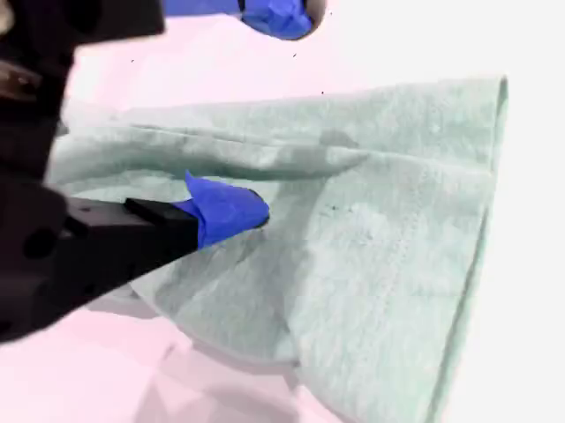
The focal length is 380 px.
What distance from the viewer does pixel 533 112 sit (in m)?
0.143

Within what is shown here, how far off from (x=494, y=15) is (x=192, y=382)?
0.211m

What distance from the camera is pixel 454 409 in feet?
0.374

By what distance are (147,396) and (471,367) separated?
131 mm

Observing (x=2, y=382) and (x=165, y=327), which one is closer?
(x=165, y=327)

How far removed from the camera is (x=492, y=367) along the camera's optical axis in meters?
0.117

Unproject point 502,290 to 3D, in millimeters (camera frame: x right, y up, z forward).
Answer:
(64, -31, 124)

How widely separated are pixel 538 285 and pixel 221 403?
0.122 meters

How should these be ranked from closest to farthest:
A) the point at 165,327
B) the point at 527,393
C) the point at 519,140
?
the point at 527,393
the point at 519,140
the point at 165,327

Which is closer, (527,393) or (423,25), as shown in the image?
(527,393)

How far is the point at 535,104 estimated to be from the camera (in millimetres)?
143

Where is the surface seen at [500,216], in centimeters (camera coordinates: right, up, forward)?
(6.7, -0.5, 13.0)

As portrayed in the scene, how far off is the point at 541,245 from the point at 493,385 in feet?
0.164

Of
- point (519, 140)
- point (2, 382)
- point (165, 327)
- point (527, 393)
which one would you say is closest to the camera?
point (527, 393)

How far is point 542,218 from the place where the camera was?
0.128 meters

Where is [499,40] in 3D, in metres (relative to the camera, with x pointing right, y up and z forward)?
(0.081, 0.074, 0.160)

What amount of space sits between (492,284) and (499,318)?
0.011 metres

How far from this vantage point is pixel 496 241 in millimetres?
128

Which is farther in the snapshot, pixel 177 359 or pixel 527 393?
pixel 177 359

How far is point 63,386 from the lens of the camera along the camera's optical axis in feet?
0.620

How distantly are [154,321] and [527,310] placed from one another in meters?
0.152

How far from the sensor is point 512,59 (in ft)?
0.507

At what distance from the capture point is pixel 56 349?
0.657 feet
